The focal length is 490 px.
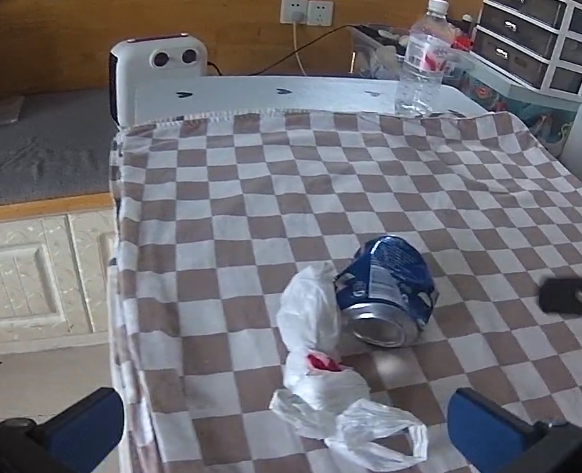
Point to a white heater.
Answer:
(159,75)

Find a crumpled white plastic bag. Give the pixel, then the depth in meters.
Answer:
[325, 370], 0.317 meters

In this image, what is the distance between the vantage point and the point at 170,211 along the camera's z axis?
0.50m

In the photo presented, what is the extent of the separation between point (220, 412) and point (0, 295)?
3.162 feet

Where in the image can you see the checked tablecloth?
(418, 194)

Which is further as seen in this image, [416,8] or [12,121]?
[416,8]

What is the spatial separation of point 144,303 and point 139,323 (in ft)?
0.08

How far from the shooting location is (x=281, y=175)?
23.08 inches

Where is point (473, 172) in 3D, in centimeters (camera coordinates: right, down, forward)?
(26.3, -9.6, 67.1)

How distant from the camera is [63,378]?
3.685 ft

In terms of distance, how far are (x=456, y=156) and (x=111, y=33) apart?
1.05 m

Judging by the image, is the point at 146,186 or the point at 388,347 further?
the point at 146,186

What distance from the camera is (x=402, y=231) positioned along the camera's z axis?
0.53 m

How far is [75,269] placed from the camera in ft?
3.46

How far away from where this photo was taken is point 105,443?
12.0 cm

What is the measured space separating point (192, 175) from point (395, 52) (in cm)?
91.4

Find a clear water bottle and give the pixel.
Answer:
(424, 62)

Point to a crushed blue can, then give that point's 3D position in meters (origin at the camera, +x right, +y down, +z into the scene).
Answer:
(385, 291), at (0.072, 0.041, 0.366)

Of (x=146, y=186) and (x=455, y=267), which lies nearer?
(x=455, y=267)

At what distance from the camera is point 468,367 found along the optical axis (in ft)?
1.24

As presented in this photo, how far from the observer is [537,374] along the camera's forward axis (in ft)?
1.24

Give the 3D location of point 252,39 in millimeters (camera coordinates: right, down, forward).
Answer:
(-115, -602, 1405)
